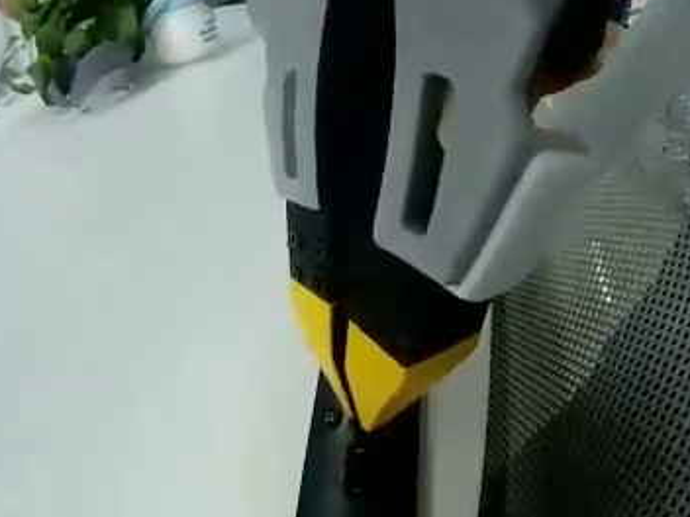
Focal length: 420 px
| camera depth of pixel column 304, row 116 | 9 cm. |
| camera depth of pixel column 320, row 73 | 9 cm. |
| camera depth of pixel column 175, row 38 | 53 cm. |
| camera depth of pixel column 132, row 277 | 21 cm. |
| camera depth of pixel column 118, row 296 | 20 cm. |
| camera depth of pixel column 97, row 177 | 31 cm. |
